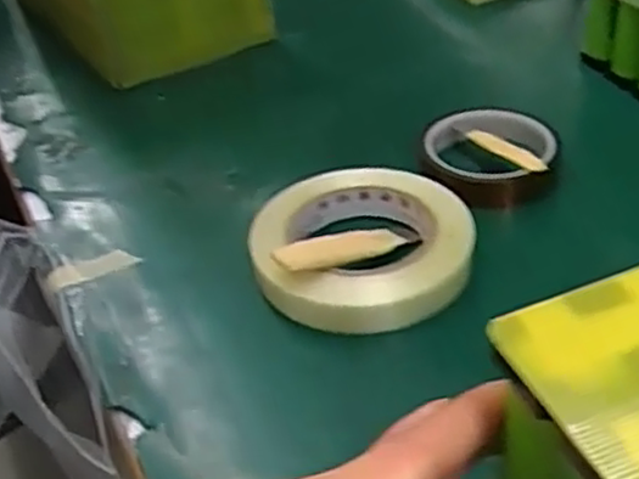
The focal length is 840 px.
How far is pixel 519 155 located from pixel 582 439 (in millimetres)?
345

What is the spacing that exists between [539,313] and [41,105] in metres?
0.51

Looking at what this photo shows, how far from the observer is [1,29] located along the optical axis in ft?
2.41

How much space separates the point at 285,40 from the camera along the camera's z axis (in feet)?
2.31

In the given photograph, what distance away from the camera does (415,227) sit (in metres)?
0.49

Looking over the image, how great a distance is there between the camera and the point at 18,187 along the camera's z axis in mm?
564

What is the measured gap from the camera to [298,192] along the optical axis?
1.660 ft

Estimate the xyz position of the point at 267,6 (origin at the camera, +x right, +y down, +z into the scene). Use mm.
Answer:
(-42, -186, 675)

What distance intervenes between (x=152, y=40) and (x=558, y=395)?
52.2 centimetres

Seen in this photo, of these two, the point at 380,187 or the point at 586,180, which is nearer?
the point at 380,187

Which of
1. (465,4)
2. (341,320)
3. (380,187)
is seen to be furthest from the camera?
(465,4)

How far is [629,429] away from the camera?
20.4 cm

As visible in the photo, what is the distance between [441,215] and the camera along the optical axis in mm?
483

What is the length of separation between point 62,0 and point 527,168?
1.276 ft

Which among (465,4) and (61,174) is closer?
(61,174)

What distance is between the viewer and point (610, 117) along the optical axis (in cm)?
65.9

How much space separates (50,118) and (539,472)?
0.51 metres

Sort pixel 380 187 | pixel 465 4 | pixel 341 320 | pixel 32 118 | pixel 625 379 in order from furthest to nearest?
pixel 465 4, pixel 32 118, pixel 380 187, pixel 341 320, pixel 625 379

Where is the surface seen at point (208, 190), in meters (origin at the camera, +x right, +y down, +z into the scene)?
(-0.073, -0.033, 0.562)

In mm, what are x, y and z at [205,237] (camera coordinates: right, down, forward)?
(-80, -1, 592)

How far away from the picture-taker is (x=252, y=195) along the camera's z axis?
1.859ft

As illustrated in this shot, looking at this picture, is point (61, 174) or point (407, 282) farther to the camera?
point (61, 174)

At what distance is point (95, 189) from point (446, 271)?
0.26 metres
